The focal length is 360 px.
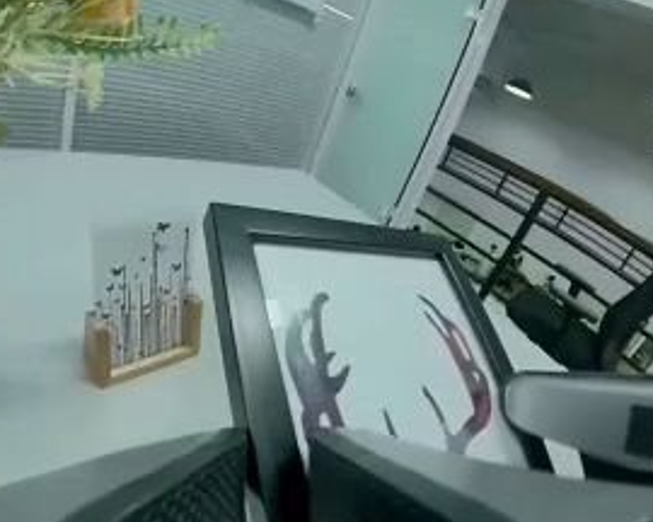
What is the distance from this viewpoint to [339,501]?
93mm

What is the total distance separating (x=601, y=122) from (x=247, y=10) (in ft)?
16.396

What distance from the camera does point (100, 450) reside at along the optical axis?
217 mm

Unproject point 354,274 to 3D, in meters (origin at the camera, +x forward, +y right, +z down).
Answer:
(0.158, 0.012, 0.006)

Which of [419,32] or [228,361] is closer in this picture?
[228,361]

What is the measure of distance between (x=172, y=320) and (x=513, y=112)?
576.9cm

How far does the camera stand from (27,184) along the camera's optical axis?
0.461 metres

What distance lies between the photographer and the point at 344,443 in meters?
0.099

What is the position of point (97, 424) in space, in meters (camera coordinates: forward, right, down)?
(0.232, -0.171, 0.128)

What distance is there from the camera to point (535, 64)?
4411 millimetres

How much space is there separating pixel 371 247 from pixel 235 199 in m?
0.568

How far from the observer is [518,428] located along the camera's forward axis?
0.159 meters

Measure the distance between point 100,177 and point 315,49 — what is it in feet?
3.913

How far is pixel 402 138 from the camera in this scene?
2.356 meters

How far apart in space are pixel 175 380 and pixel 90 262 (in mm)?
199

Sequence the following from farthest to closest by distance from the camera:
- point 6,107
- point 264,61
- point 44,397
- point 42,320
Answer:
point 264,61, point 6,107, point 42,320, point 44,397

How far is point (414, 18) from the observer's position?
81.22 inches

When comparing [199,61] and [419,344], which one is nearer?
[419,344]

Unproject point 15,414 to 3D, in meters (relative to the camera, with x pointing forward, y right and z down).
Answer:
(0.203, -0.228, 0.119)

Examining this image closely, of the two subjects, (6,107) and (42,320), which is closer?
(42,320)

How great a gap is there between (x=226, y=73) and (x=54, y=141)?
2.178ft

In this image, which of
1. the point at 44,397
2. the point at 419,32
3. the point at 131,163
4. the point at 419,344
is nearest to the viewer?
the point at 419,344

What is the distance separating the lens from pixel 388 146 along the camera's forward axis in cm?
240.7
